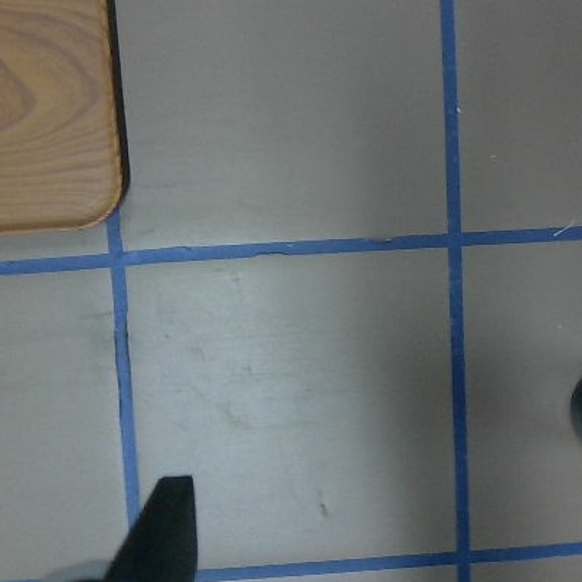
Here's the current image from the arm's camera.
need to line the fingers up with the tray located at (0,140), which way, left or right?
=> Left.
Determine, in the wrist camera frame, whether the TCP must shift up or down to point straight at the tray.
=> Up.
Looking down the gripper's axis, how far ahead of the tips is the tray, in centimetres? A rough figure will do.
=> Roughly 31 centimeters.
